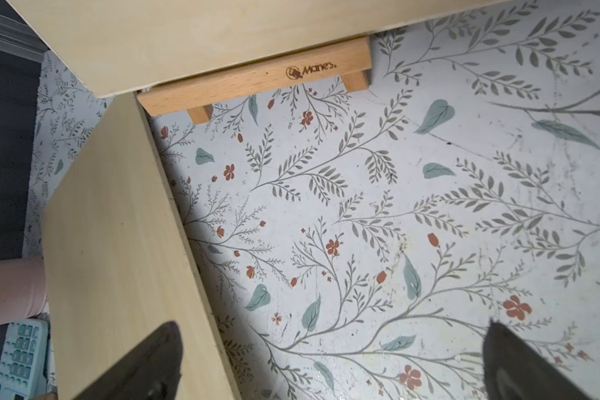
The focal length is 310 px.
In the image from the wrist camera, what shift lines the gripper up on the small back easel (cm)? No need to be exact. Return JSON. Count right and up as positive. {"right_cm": -6, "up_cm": 4}
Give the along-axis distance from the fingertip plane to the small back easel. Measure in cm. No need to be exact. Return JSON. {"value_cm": 17}
